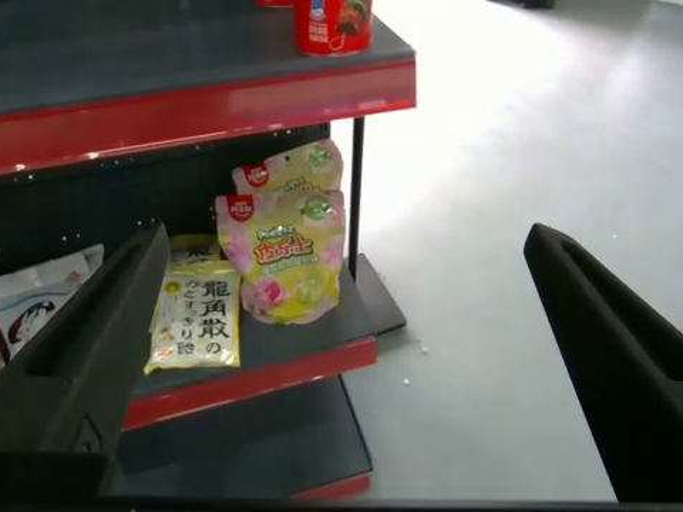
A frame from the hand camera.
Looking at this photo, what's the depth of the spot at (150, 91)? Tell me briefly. About 33.9 cm from the camera.
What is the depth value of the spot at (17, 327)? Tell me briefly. 62.7 cm from the camera.
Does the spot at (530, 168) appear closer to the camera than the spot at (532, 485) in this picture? no
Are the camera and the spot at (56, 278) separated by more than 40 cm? yes
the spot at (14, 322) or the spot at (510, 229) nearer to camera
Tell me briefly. The spot at (14, 322), it seems.
